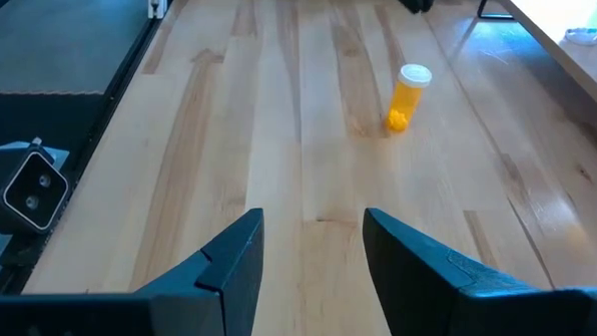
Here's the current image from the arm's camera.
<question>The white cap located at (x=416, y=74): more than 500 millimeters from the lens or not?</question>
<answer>no</answer>
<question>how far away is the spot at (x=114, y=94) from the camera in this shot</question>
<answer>The camera is 335 millimeters from the spot at (x=114, y=94).</answer>
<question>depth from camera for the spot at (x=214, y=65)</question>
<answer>The depth is 379 millimeters.</answer>
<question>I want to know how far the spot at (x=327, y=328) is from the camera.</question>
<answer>Close to 203 millimeters.</answer>
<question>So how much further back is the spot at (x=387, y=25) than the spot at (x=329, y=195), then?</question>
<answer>My estimate is 192 millimeters.</answer>
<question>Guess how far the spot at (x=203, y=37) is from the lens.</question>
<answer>Approximately 419 millimeters.</answer>
